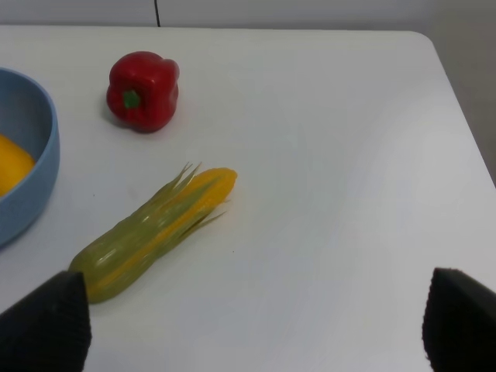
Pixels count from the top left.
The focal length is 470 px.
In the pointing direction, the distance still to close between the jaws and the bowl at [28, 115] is 0.369 m.
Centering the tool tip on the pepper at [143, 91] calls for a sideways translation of 0.102 m to the left.
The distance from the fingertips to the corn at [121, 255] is 0.302 m.
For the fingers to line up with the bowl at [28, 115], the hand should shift 0.210 m to the left.
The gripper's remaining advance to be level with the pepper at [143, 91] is 0.405 m.
